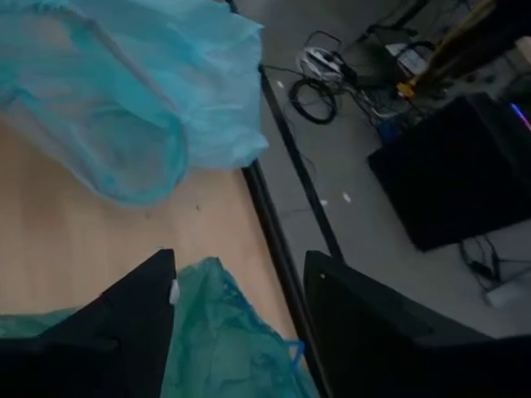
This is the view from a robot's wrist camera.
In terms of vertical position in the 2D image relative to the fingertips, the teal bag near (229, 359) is further down.
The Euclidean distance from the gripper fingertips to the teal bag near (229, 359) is 0.266 meters.
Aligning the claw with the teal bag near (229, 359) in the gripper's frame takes 0.002 meters to the right and 0.208 meters down.
